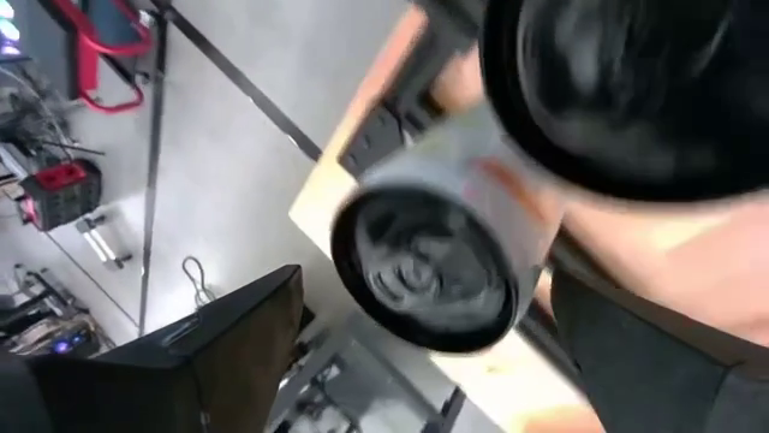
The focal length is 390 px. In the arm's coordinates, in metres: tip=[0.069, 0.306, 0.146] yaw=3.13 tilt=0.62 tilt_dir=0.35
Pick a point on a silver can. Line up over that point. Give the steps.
Silver can: pixel (429, 265)
Spot straight below the gripper: (431, 279)
Gap right in the image ≈ -0.001 m
Gap up in the image ≈ 0.004 m
Image right, in the arm's axes = (cos(yaw), sin(yaw)) = (cos(3.13), sin(3.13)) = (-1.000, 0.012)
Image up, in the arm's axes = (-sin(yaw), cos(yaw)) = (-0.012, -1.000)
Move = gap right * image right + gap up * image up = -0.001 * (-1.000, 0.012) + 0.004 * (-0.012, -1.000) = (0.001, -0.004) m
Target = tip + move = (0.069, 0.306) + (0.001, -0.004) = (0.070, 0.302) m
Distance to move = sqrt(0.001^2 + (-0.004)^2) = 0.004 m
Lined up to begin with (within 0.02 m)? 0.004 < 0.02, so yes
